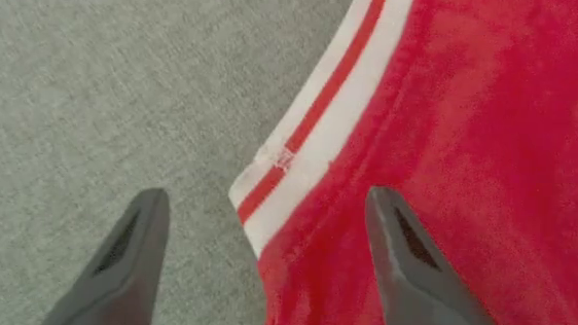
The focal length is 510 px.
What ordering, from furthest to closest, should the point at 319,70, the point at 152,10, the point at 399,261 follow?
1. the point at 152,10
2. the point at 319,70
3. the point at 399,261

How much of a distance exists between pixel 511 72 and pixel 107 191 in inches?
4.27

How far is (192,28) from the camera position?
0.496 feet

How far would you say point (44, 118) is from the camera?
0.481 feet

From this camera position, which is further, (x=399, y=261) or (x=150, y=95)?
(x=150, y=95)

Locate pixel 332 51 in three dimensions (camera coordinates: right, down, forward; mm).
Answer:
(11, -29, 134)

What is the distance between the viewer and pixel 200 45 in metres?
0.148

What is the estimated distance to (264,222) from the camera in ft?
0.399

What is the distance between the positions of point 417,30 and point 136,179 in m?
0.084

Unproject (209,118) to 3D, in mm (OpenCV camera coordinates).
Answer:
(-22, -12, 140)

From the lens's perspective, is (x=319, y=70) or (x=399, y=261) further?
(x=319, y=70)

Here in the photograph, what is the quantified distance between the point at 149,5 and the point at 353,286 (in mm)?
104

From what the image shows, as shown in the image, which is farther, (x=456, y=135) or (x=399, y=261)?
(x=456, y=135)

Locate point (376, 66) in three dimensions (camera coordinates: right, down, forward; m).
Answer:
(0.022, -0.025, 0.129)

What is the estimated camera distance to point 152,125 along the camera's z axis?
142mm

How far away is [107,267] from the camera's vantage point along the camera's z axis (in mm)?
85

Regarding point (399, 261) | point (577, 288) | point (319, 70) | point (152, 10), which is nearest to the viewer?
point (399, 261)

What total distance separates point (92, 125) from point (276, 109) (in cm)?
5.3

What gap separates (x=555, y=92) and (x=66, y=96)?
0.132m

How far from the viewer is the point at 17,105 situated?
14.9 centimetres

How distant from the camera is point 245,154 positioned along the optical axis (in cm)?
13.6

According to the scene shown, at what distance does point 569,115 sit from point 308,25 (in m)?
0.072

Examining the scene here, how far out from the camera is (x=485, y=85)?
0.413 ft
